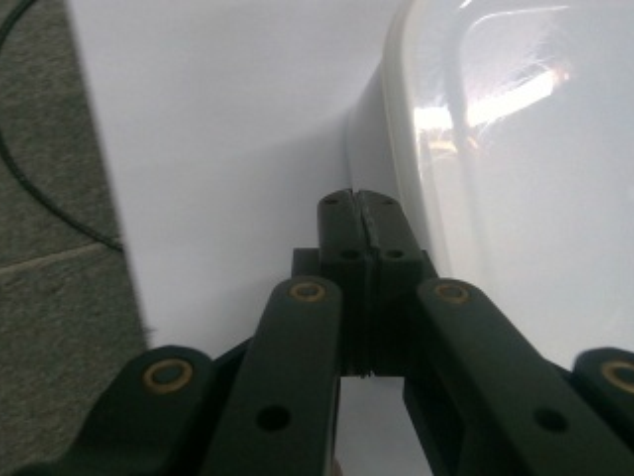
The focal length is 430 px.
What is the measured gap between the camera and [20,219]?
2.911 feet

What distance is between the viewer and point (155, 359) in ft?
0.208

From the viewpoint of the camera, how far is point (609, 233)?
0.568 feet

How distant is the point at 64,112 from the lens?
919 mm

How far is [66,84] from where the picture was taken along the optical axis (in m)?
0.925

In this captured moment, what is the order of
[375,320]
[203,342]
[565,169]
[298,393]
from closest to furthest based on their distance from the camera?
1. [298,393]
2. [375,320]
3. [203,342]
4. [565,169]

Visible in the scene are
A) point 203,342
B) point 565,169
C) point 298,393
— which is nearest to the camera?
point 298,393

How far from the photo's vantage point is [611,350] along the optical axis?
2.52 inches

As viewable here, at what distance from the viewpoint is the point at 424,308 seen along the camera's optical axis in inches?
2.90

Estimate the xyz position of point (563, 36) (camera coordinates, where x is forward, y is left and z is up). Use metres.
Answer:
(0.179, -0.104, 0.085)

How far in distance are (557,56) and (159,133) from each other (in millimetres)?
162

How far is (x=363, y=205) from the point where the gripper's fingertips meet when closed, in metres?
0.011

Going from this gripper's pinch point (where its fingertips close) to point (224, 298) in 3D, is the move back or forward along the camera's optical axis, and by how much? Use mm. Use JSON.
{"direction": "forward", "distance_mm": 30}

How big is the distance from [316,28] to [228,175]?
0.064 m

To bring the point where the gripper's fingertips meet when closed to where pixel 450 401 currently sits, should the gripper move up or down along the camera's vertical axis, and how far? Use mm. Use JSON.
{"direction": "down", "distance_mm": 23}

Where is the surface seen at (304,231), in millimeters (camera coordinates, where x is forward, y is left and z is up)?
(150, 4, 2)

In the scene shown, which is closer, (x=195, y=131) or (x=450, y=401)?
(x=450, y=401)

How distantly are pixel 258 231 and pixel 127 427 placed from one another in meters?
0.096

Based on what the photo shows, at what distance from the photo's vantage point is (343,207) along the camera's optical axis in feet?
0.369

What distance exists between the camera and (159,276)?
0.139 meters

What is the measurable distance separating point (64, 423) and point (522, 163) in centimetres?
99.5

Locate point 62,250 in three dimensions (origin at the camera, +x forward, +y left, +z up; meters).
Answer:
(0.896, 0.528, -0.027)

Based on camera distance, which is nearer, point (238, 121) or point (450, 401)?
point (450, 401)

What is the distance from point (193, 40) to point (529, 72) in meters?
0.132

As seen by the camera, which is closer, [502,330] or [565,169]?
[502,330]

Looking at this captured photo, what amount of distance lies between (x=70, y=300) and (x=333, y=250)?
3.144ft

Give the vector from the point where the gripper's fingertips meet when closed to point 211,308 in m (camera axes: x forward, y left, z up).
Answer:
(0.029, 0.046, -0.021)
